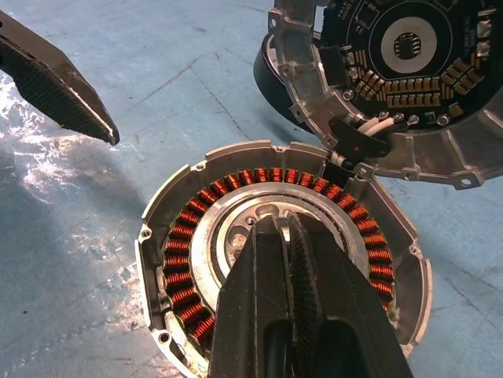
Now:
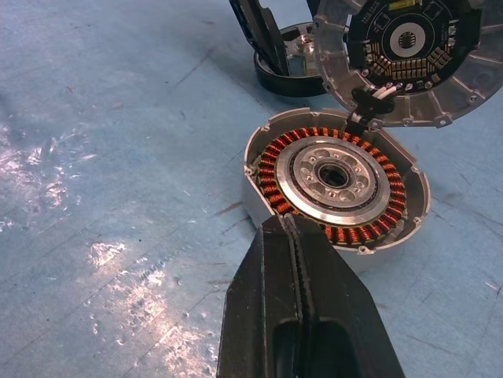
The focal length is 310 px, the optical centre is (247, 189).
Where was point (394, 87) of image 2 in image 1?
[391, 119]
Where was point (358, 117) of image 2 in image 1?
[340, 159]
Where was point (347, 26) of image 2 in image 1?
[318, 24]
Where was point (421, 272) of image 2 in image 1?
out of view
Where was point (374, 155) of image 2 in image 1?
[356, 218]
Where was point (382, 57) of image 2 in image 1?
[371, 73]
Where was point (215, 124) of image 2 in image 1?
[172, 152]
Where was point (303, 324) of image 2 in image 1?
on the gripper
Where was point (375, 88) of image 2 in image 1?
[363, 118]
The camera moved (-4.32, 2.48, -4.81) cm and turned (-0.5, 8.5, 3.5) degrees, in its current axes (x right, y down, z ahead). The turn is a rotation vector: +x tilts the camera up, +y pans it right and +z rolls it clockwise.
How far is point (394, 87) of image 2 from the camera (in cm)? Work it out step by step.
In image 1: (391, 119)
Lens distortion: small
With the camera's turn undone = (391, 119) rotated by (0.5, -8.5, -3.5) degrees = (334, 113)
Parallax in x = 334 - 394 = -60 px
Pixels from centre = 334 - 247 = 87 px
Depth = (focal length × move right - pixels from centre × move ahead) / parallax = (310 × (-4.32) - 87 × (-4.81)) / (-60) = (-1339.2 - (-418.47)) / (-60) = -920.73 / (-60) = 15.3 cm
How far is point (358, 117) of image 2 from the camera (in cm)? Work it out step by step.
In image 1: (340, 159)
Lens distortion: small
With the camera's turn undone = (340, 159) rotated by (0.5, -8.5, -3.5) degrees = (290, 153)
Parallax in x = 290 - 358 = -68 px
Pixels from centre = 290 - 247 = 43 px
Depth = (focal length × move right - pixels from centre × move ahead) / parallax = (310 × (-4.32) - 43 × (-4.81)) / (-68) = (-1339.2 - (-206.83)) / (-68) = -1132.37 / (-68) = 16.7 cm
